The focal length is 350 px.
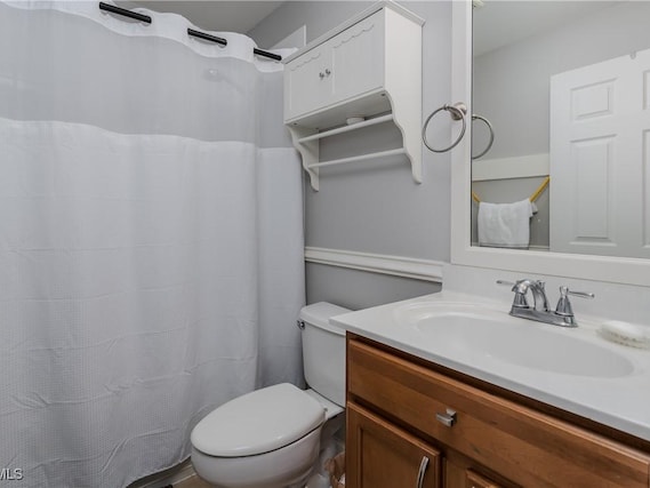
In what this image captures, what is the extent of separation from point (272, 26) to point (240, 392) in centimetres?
203

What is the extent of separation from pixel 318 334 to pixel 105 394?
848 millimetres

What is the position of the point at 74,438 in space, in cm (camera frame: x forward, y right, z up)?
(127, -92, -72)

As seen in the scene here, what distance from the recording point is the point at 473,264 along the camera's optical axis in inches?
47.0

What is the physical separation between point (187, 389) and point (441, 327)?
3.69 ft

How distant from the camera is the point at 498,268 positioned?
1.13 m

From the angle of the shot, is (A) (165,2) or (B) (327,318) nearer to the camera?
(B) (327,318)

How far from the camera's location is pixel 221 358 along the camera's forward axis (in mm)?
1620

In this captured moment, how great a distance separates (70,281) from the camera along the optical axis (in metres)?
1.24

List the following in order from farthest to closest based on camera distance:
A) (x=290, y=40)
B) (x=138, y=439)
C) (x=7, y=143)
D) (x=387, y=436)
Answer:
(x=290, y=40), (x=138, y=439), (x=7, y=143), (x=387, y=436)

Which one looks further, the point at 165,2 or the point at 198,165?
the point at 165,2

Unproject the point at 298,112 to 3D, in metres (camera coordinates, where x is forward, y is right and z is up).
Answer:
(1.58, -0.12, 0.59)

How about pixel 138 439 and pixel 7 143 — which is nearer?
pixel 7 143

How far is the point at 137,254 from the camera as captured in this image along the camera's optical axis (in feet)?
4.56

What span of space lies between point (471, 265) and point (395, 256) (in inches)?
12.4

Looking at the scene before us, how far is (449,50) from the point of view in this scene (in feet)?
4.06

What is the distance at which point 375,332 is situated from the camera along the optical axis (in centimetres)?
87

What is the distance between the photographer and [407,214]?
140cm

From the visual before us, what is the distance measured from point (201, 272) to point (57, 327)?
1.82ft

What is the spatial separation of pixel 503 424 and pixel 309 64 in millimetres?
1432

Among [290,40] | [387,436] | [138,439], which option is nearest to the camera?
[387,436]

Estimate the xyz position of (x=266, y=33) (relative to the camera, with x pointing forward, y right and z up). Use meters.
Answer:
(2.14, -0.36, 1.28)

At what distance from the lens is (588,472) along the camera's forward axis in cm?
55
